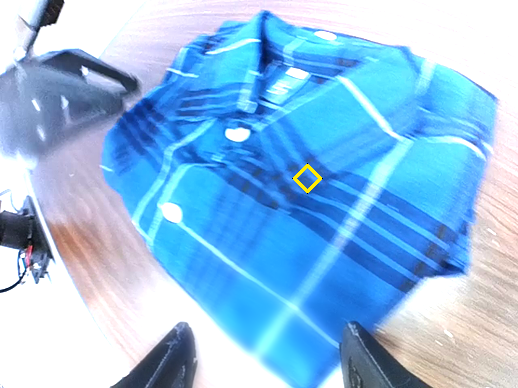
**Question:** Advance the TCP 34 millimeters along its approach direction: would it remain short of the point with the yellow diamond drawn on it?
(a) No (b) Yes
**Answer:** (b) Yes

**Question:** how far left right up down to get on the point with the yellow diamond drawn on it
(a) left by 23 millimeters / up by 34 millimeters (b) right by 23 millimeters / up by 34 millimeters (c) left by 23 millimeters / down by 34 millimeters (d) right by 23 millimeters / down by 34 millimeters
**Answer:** (b) right by 23 millimeters / up by 34 millimeters

